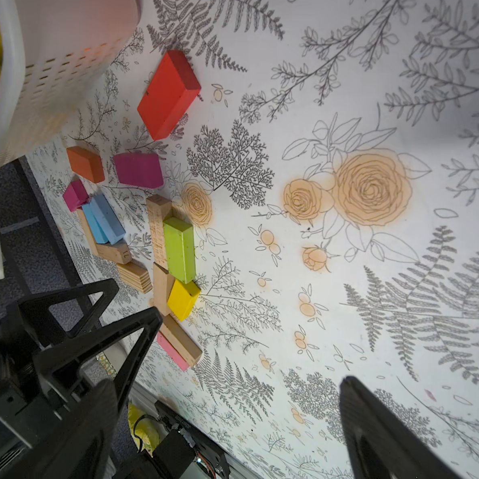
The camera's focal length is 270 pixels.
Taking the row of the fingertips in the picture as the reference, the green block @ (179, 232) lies above it.
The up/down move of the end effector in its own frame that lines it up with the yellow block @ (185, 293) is 9.6 centimeters down.
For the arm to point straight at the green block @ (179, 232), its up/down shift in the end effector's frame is 2.4 centimeters down.
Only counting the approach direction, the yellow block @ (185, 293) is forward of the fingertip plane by 18.0 centimeters.
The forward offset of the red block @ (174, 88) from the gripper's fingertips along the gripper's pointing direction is 15.7 centimeters.
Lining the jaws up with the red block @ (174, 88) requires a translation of 3.9 centimeters to the left and 9.1 centimeters up.
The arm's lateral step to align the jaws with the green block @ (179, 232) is 4.6 centimeters to the left.
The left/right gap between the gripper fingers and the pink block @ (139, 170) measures 8.6 centimeters to the left.
